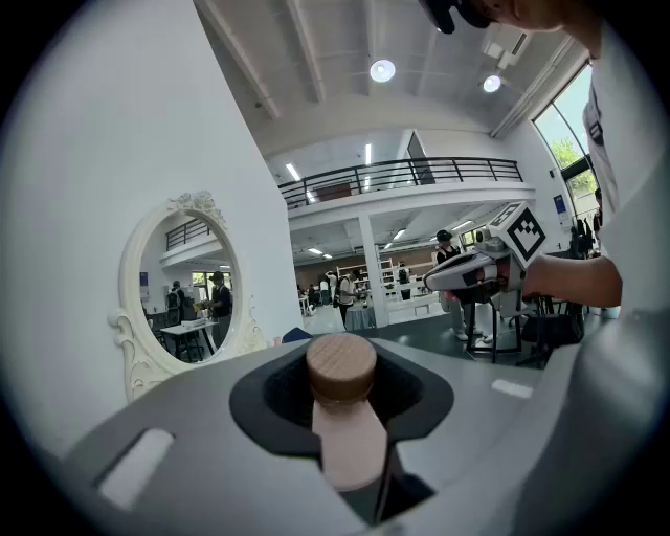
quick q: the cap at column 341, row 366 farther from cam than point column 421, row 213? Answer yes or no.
No
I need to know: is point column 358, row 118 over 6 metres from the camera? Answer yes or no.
No
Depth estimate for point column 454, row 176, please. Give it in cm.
313.1 centimetres
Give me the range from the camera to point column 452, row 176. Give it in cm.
314.0 centimetres
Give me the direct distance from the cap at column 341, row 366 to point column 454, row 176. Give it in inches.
191.0 inches
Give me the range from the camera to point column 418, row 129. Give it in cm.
334.0 centimetres
